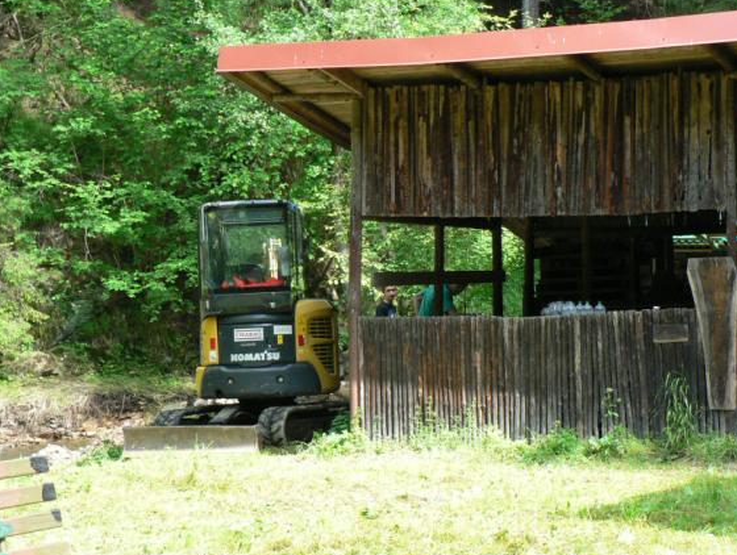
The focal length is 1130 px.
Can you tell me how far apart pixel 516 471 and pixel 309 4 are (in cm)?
1347

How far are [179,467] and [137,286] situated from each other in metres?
12.4

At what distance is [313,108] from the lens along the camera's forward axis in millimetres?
14158

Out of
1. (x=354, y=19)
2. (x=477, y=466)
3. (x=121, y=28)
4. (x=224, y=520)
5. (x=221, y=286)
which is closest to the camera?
(x=224, y=520)

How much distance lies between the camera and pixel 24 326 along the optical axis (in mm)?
21683

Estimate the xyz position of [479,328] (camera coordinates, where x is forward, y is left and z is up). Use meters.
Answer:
(12.35, -1.21, -0.55)

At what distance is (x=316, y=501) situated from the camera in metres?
8.98

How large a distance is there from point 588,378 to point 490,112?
10.1ft

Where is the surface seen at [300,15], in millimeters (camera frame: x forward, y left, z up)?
(21434, 1282, 4958)

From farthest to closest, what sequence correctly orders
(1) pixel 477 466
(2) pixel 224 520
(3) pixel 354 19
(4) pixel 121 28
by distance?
1. (4) pixel 121 28
2. (3) pixel 354 19
3. (1) pixel 477 466
4. (2) pixel 224 520

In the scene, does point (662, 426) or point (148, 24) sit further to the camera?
point (148, 24)

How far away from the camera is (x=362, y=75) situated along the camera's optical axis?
1237cm

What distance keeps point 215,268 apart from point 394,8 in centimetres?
824

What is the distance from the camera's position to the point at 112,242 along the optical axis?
24132mm

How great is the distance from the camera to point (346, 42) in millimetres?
11509

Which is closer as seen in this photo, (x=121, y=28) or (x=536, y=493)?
(x=536, y=493)

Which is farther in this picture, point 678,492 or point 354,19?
point 354,19

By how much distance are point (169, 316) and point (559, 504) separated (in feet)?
57.8

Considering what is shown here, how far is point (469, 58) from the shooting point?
11.1 m

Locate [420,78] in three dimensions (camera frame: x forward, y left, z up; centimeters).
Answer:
(1247, -57, 219)

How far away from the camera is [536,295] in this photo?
17.6 m

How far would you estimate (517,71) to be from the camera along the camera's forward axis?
12.1 m

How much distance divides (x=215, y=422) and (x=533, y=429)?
4.52 metres
